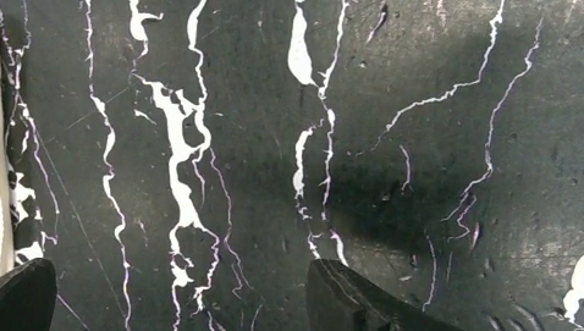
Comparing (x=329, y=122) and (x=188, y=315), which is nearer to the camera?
(x=329, y=122)

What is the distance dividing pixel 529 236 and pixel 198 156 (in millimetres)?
124

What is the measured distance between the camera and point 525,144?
0.185 meters

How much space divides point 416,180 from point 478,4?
0.195ft

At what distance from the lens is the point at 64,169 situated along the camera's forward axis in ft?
0.785

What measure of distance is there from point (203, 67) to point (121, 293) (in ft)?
0.377

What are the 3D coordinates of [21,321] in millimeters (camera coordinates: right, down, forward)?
(-61, 35, 110)

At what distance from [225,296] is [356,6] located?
0.126 meters

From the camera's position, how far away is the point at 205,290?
22.9cm

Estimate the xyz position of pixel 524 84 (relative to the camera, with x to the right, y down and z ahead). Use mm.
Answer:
(72, -25, 182)

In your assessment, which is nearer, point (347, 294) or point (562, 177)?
point (347, 294)

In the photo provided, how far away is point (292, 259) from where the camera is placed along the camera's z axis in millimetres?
214

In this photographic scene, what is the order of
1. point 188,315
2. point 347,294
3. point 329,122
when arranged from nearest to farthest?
point 347,294, point 329,122, point 188,315

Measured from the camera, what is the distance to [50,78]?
0.762 ft

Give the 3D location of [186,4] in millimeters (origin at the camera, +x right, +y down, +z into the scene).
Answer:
(-42, -63, 208)

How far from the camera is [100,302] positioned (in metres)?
0.247

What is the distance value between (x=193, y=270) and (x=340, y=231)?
0.068 meters

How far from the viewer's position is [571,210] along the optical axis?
184 mm

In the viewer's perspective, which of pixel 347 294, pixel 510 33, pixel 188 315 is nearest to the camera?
pixel 347 294

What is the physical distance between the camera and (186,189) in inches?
8.76

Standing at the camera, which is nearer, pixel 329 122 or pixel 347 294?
pixel 347 294

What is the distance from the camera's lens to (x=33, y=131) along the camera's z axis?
0.240 metres

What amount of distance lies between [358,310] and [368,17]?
0.385ft
